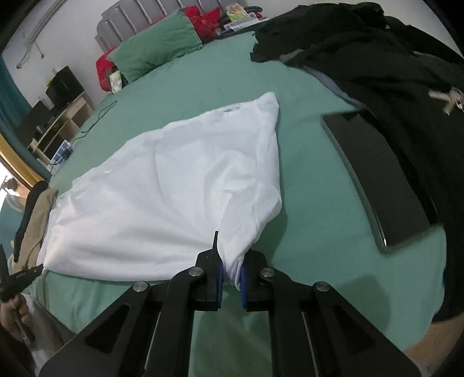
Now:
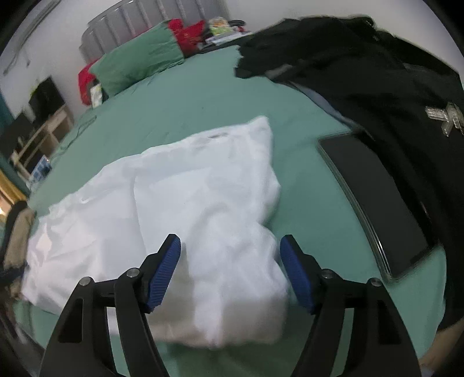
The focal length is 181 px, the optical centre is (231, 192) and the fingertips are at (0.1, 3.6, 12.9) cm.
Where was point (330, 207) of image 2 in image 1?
[329, 174]
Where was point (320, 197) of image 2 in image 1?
[320, 165]
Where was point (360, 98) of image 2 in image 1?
[366, 80]
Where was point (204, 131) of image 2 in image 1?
[220, 107]
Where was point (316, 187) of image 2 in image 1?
[317, 156]
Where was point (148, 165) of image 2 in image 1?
[168, 136]
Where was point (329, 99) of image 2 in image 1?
[337, 81]
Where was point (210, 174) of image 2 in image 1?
[222, 141]
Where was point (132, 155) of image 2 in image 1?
[153, 130]
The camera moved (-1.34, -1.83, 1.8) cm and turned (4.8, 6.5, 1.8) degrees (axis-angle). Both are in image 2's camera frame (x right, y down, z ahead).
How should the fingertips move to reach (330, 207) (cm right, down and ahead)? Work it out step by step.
In image 1: (329, 174)
Lens distortion: large, but it has little effect on this depth
Corrected for the turn = (329, 174) rotated by (-4.8, -6.5, -1.8) degrees = (303, 187)
Parallax in x = 303 - 330 = -27 px
Pixels from centre = 303 - 231 = 72 px
Depth = (focal length * move right - pixels from centre * move ahead) / parallax = (181 * (-1.34) - 72 * 1.8) / (-27) = (-242.54 - 129.6) / (-27) = -372.14 / (-27) = 13.8 cm
Right of the camera ~ 8.5 cm
Down from the camera ~ 1.3 cm
From the fingertips = (right, down, depth) - fingertips = (8.5, 1.3, 13.8) - (0.1, 3.6, 12.9) = (8.4, -2.3, 0.9) cm
Between the fingers? no
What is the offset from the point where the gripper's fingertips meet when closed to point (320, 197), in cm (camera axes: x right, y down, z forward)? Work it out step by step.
In image 1: (320, 165)
Lens distortion: small
Corrected for the turn = (320, 165) rotated by (-4.8, -6.5, -1.8) degrees = (294, 179)
Parallax in x = 294 - 320 = -26 px
Pixels from centre = 294 - 231 = 63 px
Depth = (focal length * move right - pixels from centre * move ahead) / parallax = (181 * (-1.34) - 63 * 1.8) / (-26) = (-242.54 - 113.4) / (-26) = -355.94 / (-26) = 13.7 cm
Right of the camera ~ 7.4 cm
Down from the camera ~ 0.4 cm
From the fingertips = (right, down, depth) - fingertips = (7.4, 0.4, 13.7) - (0.1, 3.6, 12.9) = (7.3, -3.2, 0.8) cm
Between the fingers? no
